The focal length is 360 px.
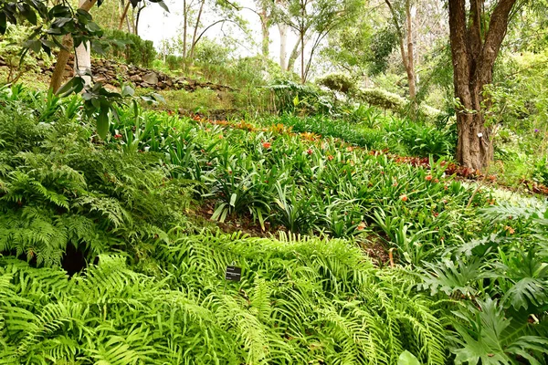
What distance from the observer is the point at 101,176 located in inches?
69.0

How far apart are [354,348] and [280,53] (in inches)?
681

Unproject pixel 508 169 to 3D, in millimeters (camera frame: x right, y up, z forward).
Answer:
(3506, 198, 5395)

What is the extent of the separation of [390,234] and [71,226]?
7.27ft

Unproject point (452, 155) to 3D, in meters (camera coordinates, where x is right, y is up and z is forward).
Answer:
(2.95, 0.45, 5.96)

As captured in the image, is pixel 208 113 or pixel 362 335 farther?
pixel 208 113

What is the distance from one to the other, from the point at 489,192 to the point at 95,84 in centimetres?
393

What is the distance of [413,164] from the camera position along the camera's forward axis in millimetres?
5062

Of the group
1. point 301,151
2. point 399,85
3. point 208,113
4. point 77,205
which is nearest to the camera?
point 77,205

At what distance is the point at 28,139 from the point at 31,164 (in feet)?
1.39

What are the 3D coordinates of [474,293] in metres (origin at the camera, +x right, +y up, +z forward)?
(1.01, -0.56, 1.82)

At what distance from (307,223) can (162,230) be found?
4.00 feet

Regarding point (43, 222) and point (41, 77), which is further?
point (41, 77)

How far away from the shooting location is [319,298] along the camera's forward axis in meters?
1.75

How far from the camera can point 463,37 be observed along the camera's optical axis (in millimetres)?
5645

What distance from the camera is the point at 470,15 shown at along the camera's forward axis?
5.79 metres

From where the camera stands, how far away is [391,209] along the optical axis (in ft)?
10.5

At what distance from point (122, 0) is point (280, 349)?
1491 millimetres

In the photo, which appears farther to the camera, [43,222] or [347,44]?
[347,44]

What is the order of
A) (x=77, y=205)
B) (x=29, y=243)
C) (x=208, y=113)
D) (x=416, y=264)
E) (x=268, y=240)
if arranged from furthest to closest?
(x=208, y=113), (x=416, y=264), (x=268, y=240), (x=77, y=205), (x=29, y=243)

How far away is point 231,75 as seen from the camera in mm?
10891

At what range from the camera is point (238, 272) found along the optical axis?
69.4 inches

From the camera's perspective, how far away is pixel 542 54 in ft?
30.7
